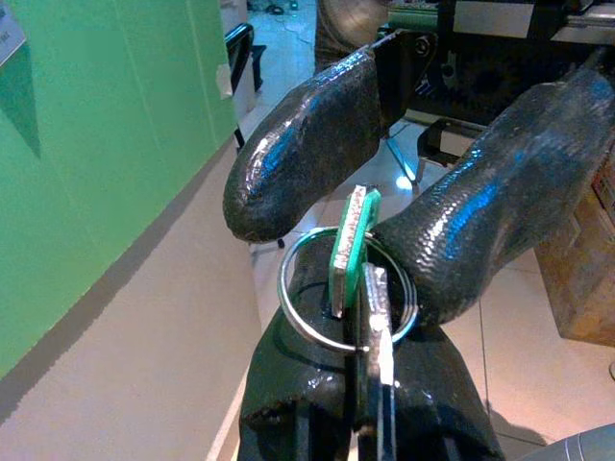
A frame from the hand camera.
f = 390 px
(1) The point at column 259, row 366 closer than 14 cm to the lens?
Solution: yes
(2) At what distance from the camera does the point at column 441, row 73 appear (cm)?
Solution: 12.7 cm
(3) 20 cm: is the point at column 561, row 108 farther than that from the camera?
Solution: no
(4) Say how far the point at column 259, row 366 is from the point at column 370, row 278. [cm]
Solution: 2.5 cm
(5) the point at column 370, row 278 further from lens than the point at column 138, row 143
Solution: no
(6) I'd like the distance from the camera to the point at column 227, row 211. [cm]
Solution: 7.8 cm
